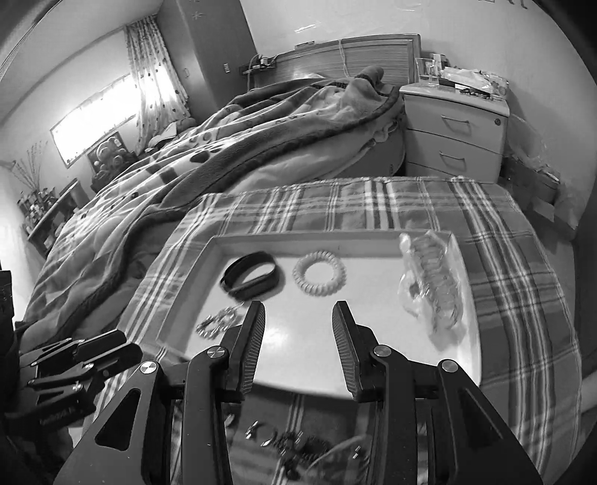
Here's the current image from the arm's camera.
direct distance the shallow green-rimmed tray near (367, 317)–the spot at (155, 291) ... 10.9 inches.
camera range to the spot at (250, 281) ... 8.9 inches.
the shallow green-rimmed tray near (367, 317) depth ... 7.5 inches.
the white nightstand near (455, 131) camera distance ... 21.8 inches.
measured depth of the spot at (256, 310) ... 4.1 inches.
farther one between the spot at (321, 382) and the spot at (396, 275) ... The spot at (396, 275).
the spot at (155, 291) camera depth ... 10.9 inches.
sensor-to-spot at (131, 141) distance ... 66.5 inches.
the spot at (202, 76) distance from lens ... 53.5 inches.
